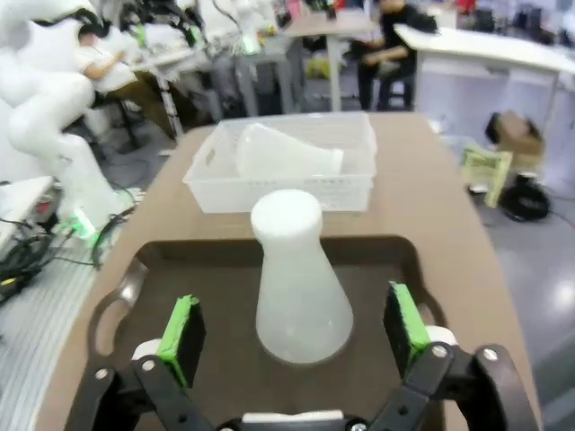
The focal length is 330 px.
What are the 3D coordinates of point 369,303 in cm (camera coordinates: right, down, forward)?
(9.4, 9.3, 36.2)

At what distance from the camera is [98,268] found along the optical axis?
0.66 m

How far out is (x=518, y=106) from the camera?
2.62 meters

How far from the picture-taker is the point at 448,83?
10.312ft

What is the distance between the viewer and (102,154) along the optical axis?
2790 millimetres

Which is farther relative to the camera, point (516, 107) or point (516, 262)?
point (516, 107)

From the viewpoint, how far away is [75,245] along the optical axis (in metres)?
0.73

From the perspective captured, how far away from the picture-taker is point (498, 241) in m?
1.47

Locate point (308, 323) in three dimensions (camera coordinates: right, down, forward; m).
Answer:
(0.018, 0.089, 0.281)

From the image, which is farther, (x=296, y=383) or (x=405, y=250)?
(x=405, y=250)

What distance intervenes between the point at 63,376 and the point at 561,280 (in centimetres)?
189.8

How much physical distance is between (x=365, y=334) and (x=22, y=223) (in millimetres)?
1043

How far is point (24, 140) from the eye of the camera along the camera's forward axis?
0.51 meters

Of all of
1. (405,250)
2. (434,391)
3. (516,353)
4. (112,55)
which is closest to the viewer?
(434,391)

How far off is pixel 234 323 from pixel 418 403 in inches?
12.49

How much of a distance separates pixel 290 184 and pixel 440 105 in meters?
2.88

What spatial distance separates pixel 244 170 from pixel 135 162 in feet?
8.41

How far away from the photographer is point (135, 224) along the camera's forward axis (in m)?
0.54

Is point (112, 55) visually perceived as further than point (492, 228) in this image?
Yes

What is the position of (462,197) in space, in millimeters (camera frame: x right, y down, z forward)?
(279, -41, 471)

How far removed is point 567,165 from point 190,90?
3.29 meters

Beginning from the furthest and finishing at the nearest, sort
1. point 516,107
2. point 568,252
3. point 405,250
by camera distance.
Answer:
point 516,107 > point 568,252 > point 405,250

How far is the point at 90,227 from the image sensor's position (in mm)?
733
